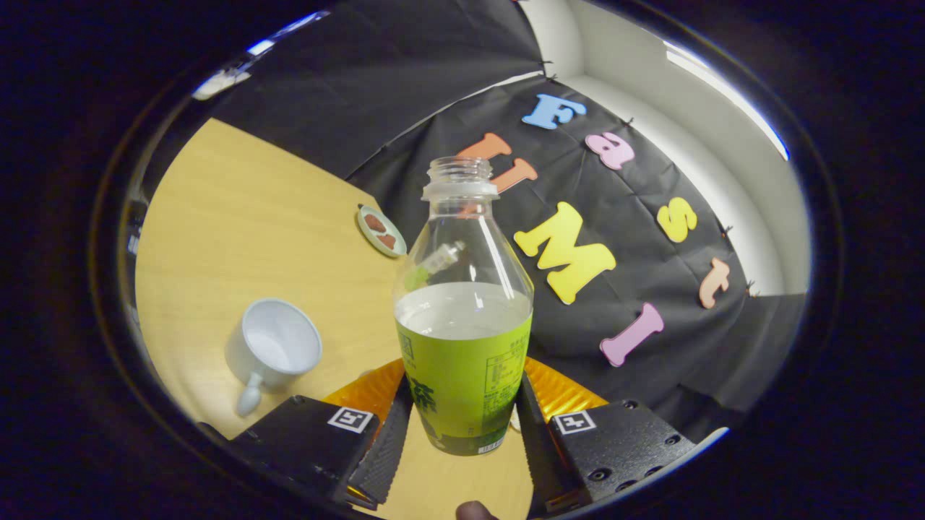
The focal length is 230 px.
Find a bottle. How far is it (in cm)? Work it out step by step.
Pixel: (464, 286)
Edge pixels: (394, 302), (532, 309)
Size in the image = sqrt((532 - 394)**2 + (309 - 302)**2) = 138 px
Physical size ~ 5.8 cm
Distance = focal length * physical size / size in the image = 230 * 5.8 / 138 = 9.7 cm
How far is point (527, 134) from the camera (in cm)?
88.5
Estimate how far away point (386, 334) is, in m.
0.444
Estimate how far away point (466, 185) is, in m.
0.093
